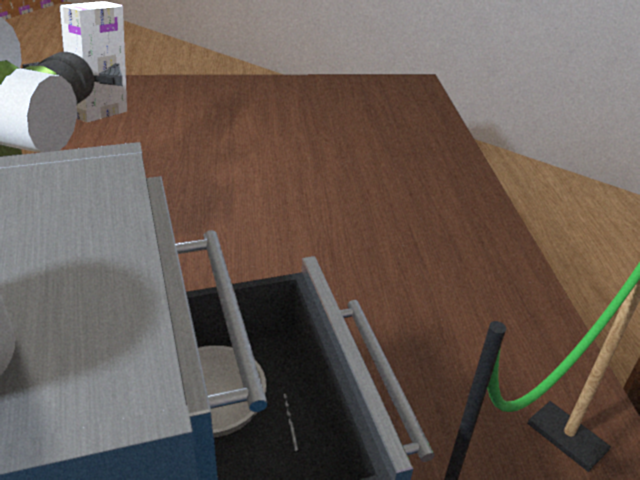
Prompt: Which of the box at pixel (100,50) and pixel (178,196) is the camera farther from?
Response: Pixel (178,196)

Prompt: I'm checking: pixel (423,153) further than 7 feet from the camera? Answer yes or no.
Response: No

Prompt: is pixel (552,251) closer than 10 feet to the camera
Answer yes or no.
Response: Yes

